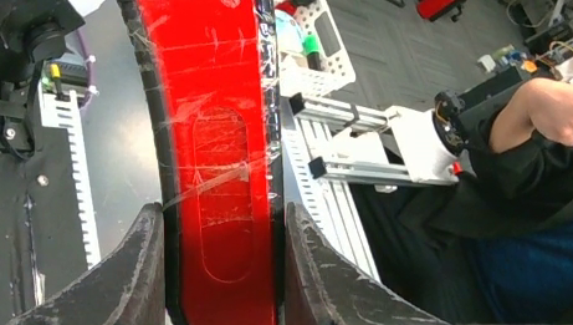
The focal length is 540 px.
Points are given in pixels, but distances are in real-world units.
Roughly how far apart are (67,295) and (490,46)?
17.415 ft

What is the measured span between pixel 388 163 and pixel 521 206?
254mm

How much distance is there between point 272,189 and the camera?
0.13 m

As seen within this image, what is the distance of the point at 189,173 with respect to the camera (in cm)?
13.1

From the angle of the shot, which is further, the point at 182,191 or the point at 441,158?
the point at 441,158

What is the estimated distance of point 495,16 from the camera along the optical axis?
5.47 metres

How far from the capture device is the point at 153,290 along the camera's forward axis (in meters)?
0.08

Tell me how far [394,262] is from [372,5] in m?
2.72

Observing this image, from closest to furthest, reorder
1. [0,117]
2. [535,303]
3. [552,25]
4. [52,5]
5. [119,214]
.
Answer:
1. [52,5]
2. [0,117]
3. [119,214]
4. [535,303]
5. [552,25]

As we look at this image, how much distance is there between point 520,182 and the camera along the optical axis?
981 mm

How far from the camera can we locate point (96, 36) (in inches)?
25.24

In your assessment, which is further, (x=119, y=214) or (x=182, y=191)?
(x=119, y=214)

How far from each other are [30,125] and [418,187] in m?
0.75

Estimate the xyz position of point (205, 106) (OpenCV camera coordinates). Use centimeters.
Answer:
(-2.0, -1.4, 12.9)

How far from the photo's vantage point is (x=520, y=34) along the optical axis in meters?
5.59

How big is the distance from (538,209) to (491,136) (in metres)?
0.16

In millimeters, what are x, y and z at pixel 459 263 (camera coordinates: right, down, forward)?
(318, 187, 1044)

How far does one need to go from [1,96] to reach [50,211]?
0.405 feet

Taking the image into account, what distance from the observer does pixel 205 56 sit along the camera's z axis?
0.13 m

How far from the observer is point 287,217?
0.12 meters

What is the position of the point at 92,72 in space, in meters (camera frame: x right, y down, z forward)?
(-0.228, -0.105, 0.607)

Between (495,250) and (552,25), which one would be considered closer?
(495,250)

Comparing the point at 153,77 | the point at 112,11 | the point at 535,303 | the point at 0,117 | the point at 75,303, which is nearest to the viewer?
the point at 75,303
